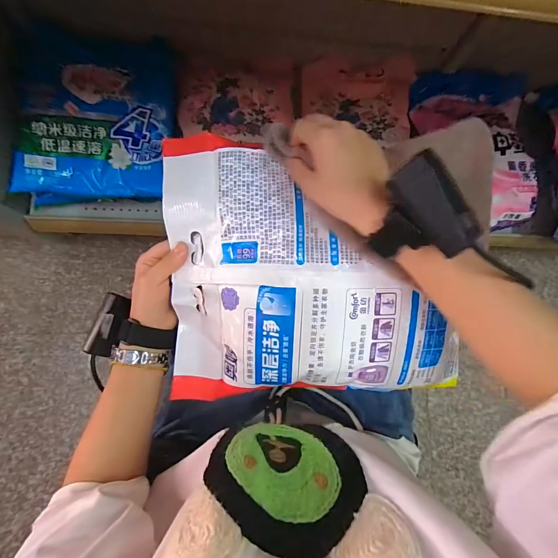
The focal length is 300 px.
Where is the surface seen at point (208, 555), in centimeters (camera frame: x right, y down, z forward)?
(-4.1, 16.2, 18.0)

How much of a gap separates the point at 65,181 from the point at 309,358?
54.3 centimetres

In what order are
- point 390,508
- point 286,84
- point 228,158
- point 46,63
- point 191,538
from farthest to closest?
1. point 286,84
2. point 46,63
3. point 228,158
4. point 390,508
5. point 191,538

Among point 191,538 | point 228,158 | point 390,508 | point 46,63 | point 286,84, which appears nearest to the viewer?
point 191,538

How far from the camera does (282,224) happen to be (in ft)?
0.96

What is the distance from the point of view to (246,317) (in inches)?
12.06

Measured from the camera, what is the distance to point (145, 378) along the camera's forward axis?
324 mm

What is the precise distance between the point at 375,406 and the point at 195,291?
25.9cm

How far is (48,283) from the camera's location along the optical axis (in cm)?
69.8

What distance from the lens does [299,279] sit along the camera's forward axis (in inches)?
11.40

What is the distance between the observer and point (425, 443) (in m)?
0.79

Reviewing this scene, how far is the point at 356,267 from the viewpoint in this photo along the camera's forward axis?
29.3 cm

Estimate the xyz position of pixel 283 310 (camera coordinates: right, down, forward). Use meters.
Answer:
(0.004, 0.031, 0.294)

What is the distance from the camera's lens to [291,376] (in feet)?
1.03

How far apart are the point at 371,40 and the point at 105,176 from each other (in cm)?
62.9

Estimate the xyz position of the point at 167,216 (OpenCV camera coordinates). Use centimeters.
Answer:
(-11.6, -6.5, 31.7)

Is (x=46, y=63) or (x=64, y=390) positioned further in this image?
(x=64, y=390)

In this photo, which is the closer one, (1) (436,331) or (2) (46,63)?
(1) (436,331)

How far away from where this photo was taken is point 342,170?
24.5 centimetres

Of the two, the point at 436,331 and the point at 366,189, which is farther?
the point at 436,331

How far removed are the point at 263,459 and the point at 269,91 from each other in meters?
0.68

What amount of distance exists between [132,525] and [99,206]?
559 mm

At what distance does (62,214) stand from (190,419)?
491 millimetres
